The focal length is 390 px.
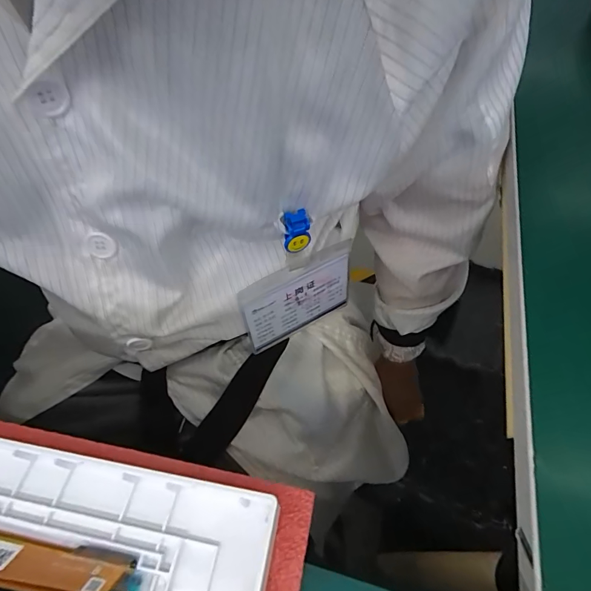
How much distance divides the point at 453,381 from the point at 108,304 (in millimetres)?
563

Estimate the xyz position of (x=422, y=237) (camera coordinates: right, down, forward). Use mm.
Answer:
(118, -54, 362)

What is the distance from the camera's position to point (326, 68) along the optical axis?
19.5 cm

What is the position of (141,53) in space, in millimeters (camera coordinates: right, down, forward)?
(-73, -116, 186)

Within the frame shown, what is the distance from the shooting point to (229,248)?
0.963ft

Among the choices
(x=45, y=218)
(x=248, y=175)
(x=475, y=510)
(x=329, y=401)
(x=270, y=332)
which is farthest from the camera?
(x=475, y=510)

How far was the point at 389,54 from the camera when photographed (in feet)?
0.61

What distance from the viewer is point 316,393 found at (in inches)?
14.38

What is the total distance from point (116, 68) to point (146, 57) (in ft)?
0.05

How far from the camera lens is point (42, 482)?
168 millimetres

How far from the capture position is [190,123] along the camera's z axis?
0.20m

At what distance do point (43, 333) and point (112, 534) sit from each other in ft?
1.10

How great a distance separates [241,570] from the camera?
147 millimetres

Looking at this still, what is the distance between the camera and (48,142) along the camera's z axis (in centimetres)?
20.5

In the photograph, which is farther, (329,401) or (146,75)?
(329,401)

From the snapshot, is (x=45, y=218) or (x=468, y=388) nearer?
(x=45, y=218)

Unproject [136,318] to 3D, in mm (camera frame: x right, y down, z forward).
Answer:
(-115, 16, 283)

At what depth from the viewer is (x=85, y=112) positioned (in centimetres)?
19.7

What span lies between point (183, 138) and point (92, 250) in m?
0.11

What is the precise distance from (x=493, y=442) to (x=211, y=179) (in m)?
0.61

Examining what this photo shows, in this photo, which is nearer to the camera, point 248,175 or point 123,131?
point 123,131

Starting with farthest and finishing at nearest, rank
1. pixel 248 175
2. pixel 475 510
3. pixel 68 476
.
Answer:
1. pixel 475 510
2. pixel 248 175
3. pixel 68 476

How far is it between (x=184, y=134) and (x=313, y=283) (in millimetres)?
148
